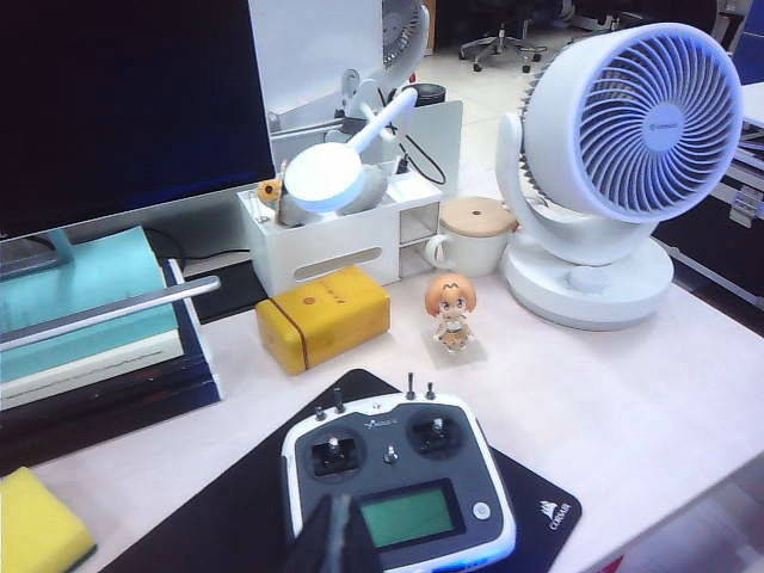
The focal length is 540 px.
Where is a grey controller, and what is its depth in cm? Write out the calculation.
Position in the image: (399, 476)
Endpoints: (283, 485), (496, 468)
Size in the image = sqrt((496 - 283)**2 + (485 - 468)**2) = 214 px
Physical size ~ 17.3 cm
Depth = focal length * physical size / size in the image = 540 * 17.3 / 214 = 43.7 cm
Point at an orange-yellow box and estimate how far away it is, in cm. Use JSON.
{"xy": [322, 315], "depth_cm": 59.6}
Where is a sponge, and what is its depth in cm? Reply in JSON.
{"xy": [37, 525], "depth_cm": 42.9}
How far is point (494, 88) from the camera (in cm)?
400.4
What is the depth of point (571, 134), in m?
0.530
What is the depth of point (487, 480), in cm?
43.8
